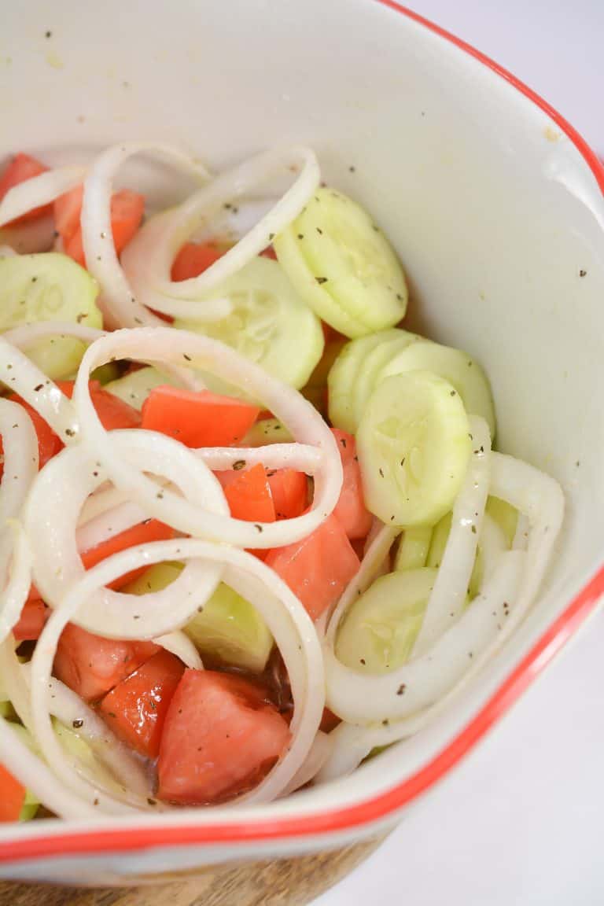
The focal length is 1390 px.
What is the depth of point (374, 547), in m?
0.372
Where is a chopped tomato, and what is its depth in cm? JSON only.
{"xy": [217, 738], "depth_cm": 33.9}
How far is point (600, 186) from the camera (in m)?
0.345
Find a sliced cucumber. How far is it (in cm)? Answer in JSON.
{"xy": [413, 449], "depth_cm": 35.9}
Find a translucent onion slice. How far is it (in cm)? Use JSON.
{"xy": [253, 591], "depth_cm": 34.6}
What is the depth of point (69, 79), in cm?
41.5
